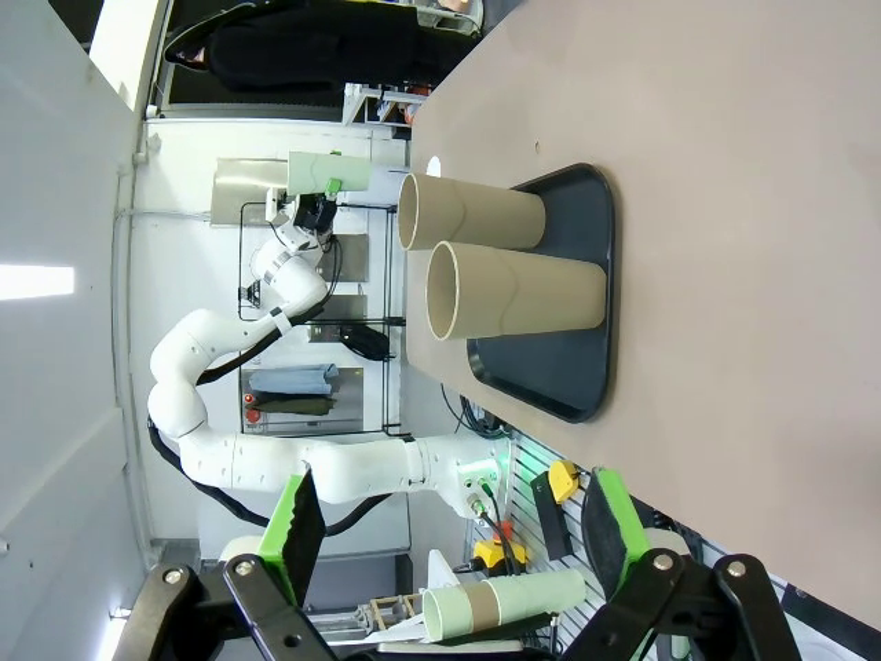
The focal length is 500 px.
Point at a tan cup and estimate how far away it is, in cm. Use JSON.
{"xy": [485, 292], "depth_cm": 39.8}
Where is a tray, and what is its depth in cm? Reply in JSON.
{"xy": [555, 372], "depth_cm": 54.7}
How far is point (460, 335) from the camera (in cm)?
41.6
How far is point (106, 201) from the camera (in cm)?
307.2
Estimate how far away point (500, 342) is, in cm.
68.2
